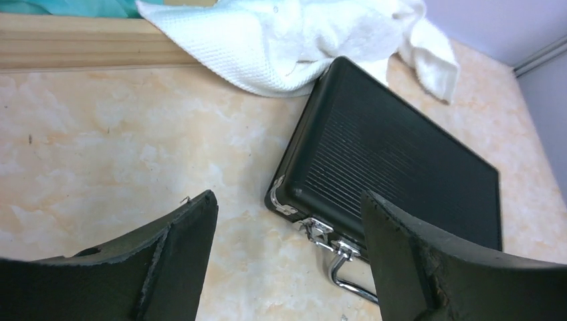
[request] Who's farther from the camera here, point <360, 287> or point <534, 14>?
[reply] Point <534, 14>.
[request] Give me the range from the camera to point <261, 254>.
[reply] 28.8 cm.
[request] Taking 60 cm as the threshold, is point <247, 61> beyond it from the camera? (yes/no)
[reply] No.
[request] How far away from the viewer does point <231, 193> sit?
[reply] 29.7 cm.
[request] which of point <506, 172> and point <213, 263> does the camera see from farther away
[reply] Point <506, 172>.
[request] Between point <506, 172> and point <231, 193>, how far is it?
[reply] 54.3 cm.
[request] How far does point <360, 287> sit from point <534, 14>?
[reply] 71.8 cm.
